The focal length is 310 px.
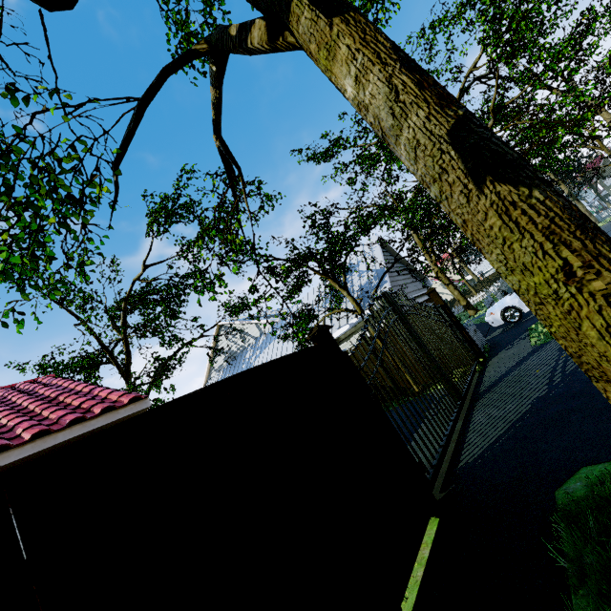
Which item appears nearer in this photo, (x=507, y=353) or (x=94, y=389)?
(x=94, y=389)

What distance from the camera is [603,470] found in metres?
2.86

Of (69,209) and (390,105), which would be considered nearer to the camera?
(390,105)

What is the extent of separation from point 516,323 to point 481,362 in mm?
4061

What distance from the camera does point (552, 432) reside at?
3.82 metres

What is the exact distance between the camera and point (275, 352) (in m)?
17.3

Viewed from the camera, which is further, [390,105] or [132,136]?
[132,136]

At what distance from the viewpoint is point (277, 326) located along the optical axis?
1934cm

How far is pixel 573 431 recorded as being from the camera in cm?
363

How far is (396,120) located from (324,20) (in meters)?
0.96

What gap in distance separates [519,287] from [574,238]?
368mm

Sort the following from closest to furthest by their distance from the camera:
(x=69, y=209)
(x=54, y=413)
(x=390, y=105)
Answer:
(x=390, y=105) < (x=69, y=209) < (x=54, y=413)

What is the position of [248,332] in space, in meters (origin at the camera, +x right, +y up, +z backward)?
(-4.00, -1.91, -21.50)

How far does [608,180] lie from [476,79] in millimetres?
58165

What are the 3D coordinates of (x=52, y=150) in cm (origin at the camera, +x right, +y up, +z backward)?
(-334, 205, -404)

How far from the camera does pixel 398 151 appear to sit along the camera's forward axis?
216 centimetres

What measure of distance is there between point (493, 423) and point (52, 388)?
10588mm

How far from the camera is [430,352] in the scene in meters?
6.71

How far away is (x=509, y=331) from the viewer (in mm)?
10953

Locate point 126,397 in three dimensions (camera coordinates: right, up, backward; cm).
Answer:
(-400, -206, -683)

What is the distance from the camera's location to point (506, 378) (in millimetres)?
6617

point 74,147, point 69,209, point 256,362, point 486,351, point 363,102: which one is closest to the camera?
point 363,102

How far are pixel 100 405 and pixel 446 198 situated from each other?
24.5 feet
